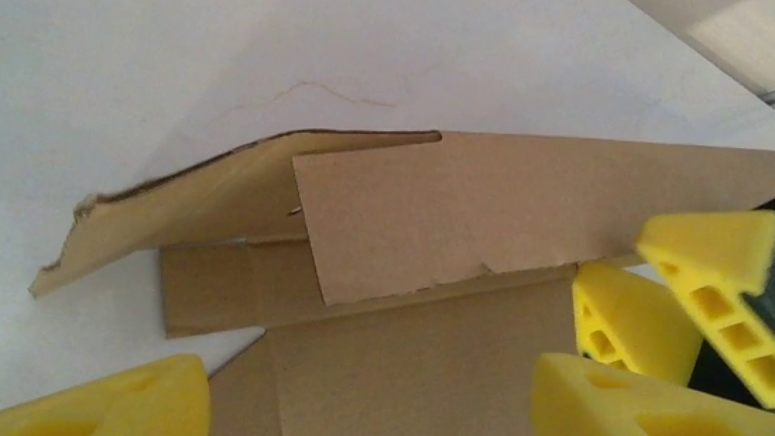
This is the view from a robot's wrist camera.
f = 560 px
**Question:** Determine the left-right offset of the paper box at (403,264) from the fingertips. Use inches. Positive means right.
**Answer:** 0.4

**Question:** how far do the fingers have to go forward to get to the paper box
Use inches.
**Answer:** 2.4

